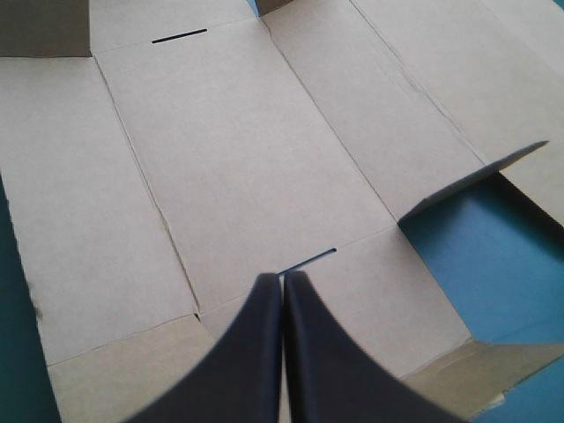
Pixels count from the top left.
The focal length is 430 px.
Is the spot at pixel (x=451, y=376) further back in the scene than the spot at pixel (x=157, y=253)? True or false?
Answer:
false
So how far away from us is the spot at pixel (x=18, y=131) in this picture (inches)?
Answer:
14.1 in
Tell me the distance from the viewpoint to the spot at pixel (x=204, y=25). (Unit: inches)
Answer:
17.3 in
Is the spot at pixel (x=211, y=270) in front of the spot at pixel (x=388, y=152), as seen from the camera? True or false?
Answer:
true
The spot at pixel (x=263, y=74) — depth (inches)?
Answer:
16.6 in
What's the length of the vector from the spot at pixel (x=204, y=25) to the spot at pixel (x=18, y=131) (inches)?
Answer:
7.8 in
